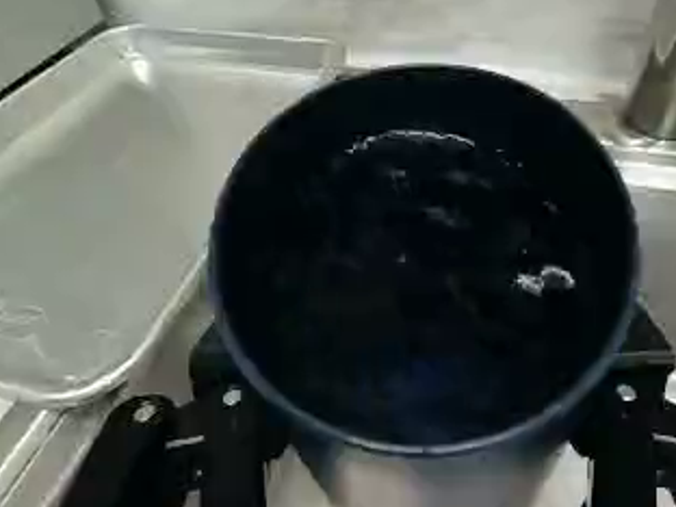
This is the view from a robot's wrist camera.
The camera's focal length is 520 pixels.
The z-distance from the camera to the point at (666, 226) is 33.6 centimeters.
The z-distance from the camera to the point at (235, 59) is 46.6 centimeters.
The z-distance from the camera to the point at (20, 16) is 40.8 centimeters.
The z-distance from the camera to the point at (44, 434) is 27.2 centimeters.
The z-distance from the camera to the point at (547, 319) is 12.5 centimeters.
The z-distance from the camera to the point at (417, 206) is 14.6 centimeters.
